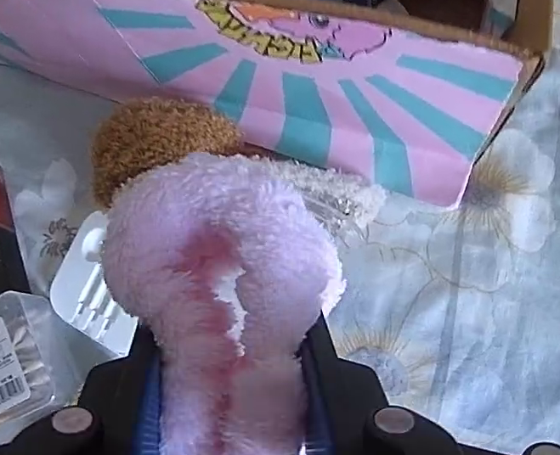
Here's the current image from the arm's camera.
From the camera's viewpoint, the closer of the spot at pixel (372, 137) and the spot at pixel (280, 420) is the spot at pixel (280, 420).
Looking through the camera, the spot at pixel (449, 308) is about 8.2 in away.
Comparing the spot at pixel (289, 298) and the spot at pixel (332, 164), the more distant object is the spot at pixel (332, 164).
